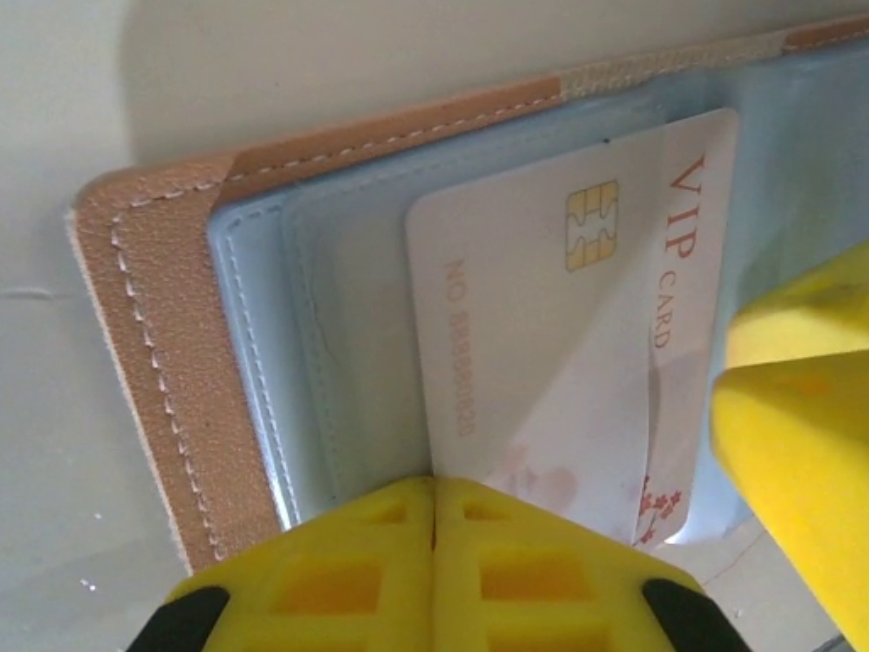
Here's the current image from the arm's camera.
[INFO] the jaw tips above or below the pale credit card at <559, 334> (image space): Below.
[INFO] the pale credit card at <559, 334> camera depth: 98 mm.
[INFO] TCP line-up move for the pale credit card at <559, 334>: Right: 18 mm; up: 20 mm.
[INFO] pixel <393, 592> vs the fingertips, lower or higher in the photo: Lower.
